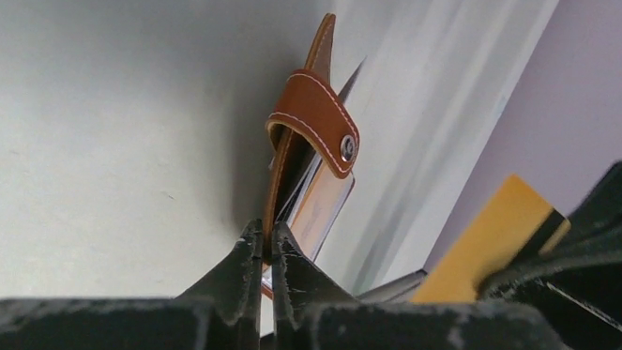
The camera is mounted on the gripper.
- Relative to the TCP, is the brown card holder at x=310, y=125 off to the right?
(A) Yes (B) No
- A
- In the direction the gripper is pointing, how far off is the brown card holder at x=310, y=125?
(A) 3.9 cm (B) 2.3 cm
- A
